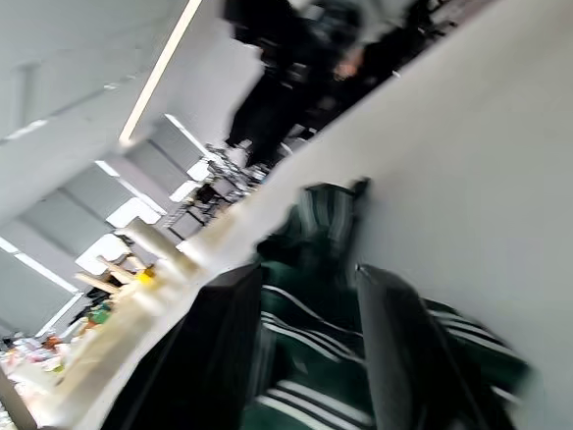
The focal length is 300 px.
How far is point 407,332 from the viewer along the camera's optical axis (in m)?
0.061

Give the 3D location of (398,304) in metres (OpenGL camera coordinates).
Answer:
(0.026, -0.021, -0.066)

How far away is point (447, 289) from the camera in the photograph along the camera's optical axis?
16.2 cm

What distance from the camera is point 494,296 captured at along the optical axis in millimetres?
140

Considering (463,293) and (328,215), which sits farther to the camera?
(328,215)

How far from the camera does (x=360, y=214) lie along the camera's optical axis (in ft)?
0.982

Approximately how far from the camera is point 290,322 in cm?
18.4

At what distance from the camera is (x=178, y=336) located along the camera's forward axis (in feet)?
0.196

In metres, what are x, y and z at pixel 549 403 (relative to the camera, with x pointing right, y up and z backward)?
(0.094, -0.067, -0.095)

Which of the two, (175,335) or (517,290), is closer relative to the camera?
(175,335)

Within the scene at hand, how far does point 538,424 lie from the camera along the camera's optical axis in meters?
0.093

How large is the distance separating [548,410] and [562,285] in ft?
0.184

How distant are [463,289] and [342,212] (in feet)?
0.451

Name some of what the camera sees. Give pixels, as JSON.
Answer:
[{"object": "shirt", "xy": [312, 380]}]

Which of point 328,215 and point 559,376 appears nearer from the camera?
point 559,376

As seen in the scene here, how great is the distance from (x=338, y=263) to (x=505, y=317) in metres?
0.121

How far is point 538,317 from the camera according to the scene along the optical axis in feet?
0.393
